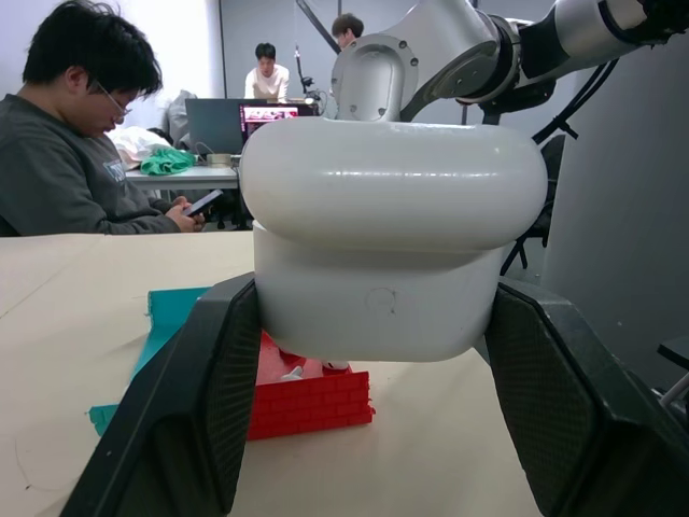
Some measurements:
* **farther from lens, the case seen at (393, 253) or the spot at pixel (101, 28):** the spot at pixel (101, 28)
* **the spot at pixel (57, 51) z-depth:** 83 centimetres
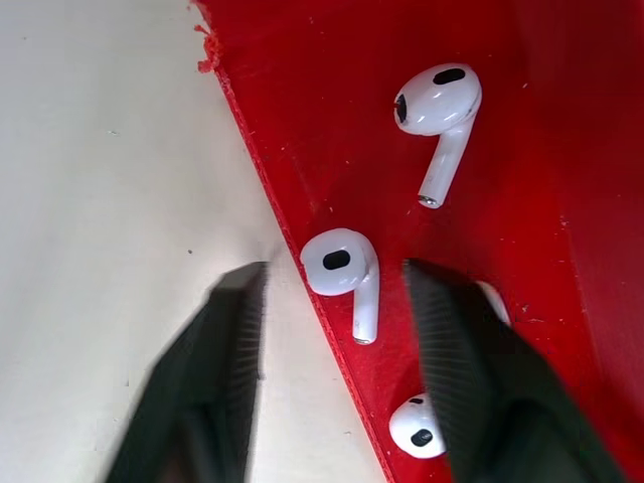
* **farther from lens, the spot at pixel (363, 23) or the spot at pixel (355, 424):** the spot at pixel (355, 424)
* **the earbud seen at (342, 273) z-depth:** 10 centimetres
